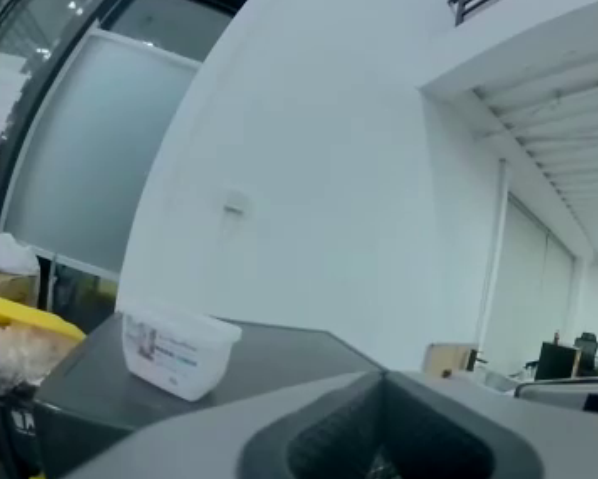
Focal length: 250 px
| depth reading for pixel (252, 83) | 1.10 metres |
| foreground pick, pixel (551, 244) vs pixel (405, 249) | pixel (405, 249) |
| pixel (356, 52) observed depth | 1.25 metres |
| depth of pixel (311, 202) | 1.19 metres |
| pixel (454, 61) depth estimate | 1.15 metres |
